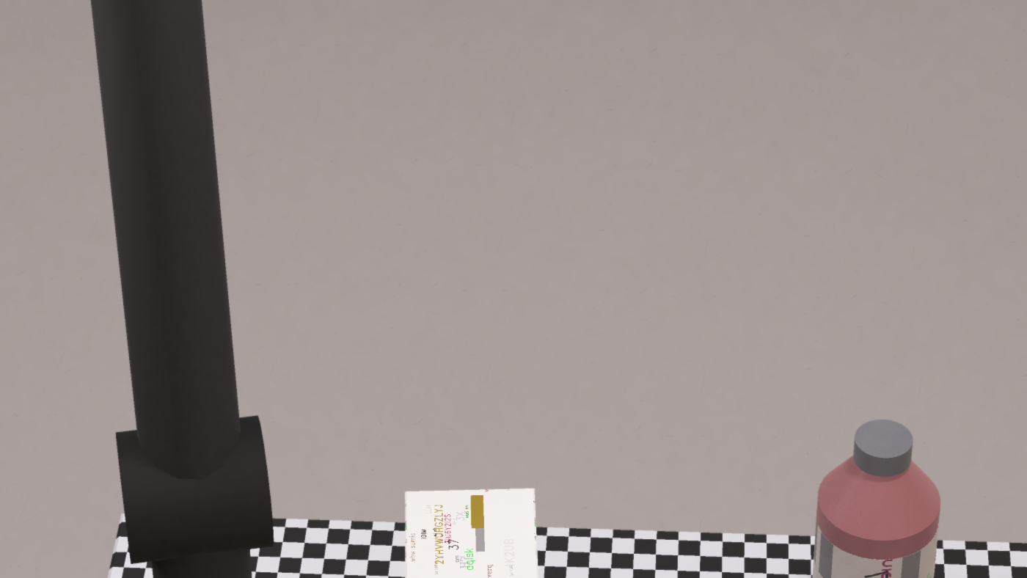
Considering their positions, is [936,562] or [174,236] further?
[936,562]

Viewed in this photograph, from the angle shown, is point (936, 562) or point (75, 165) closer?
point (936, 562)

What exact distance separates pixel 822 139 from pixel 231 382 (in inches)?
68.09

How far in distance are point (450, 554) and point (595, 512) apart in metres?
1.308

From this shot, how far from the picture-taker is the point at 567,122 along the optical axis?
10.975ft

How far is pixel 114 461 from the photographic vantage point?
296.9 cm

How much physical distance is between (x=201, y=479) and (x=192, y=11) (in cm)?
24.2

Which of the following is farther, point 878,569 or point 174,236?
point 878,569

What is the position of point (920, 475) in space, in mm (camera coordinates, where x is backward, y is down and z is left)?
(-1793, 97, -211)

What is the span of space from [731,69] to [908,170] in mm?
232

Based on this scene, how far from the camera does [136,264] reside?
5.278ft

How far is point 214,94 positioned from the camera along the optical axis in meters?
3.387

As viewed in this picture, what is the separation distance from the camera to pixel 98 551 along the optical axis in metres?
2.882

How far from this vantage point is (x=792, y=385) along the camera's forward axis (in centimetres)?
303.9

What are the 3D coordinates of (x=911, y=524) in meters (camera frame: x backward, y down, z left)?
(-1.782, 0.121, -0.206)

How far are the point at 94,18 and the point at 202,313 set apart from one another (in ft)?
0.505

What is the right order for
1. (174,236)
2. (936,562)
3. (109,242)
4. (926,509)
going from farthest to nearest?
(109,242) → (936,562) → (926,509) → (174,236)

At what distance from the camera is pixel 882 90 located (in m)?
3.382

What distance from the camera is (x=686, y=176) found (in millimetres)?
3277

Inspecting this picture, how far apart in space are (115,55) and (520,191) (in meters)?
1.715

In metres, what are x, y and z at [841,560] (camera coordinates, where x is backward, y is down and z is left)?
(-1.799, 0.141, -0.171)

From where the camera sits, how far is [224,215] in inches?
127.43

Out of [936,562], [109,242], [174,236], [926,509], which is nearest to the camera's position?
[174,236]
